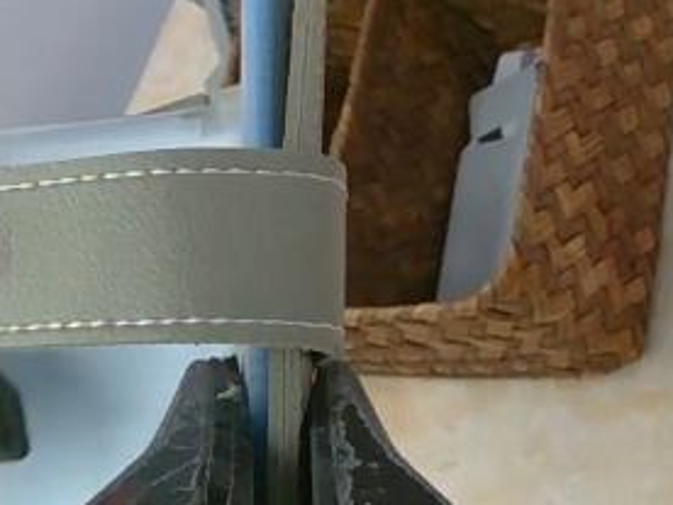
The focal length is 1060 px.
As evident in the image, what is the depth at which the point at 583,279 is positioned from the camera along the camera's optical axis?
0.342m

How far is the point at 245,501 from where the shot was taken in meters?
0.093

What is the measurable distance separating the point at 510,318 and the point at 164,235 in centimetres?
23.5

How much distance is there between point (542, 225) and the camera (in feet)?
1.081

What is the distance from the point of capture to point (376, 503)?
0.093 m

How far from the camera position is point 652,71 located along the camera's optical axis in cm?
37.8

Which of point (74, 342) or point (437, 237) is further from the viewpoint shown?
point (437, 237)

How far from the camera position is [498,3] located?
43.9 centimetres

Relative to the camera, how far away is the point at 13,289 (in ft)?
0.375

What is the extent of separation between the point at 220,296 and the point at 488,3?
0.355 metres

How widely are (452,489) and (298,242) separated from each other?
1.012 ft

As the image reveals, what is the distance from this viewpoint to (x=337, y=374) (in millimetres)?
133

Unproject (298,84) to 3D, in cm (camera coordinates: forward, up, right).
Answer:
(12.5, 2.0, -0.5)

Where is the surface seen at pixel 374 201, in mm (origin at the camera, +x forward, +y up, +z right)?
(411, 20, 14)

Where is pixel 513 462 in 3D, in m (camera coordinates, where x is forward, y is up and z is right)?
(0.390, -0.077, 0.065)

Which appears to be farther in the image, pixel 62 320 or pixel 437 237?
pixel 437 237

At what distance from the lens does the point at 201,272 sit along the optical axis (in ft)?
0.365

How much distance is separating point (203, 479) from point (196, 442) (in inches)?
0.40

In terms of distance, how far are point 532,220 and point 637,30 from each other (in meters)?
0.095
